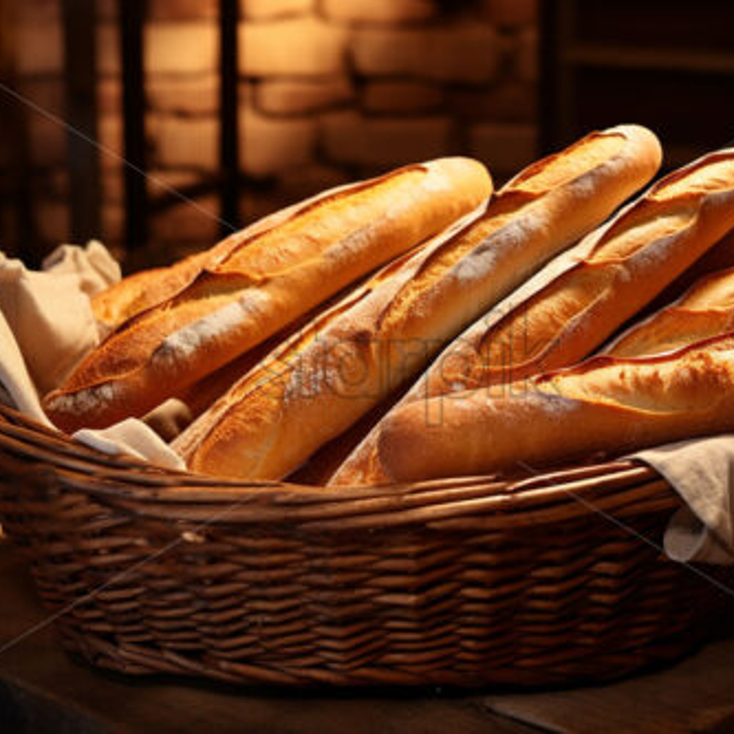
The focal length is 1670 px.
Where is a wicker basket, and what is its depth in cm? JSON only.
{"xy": [340, 567], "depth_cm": 87.7}
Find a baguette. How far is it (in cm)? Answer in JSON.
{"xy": [657, 402], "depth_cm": 94.9}
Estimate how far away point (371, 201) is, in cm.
122.8
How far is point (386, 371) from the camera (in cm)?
107.4
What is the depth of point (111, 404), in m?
1.107
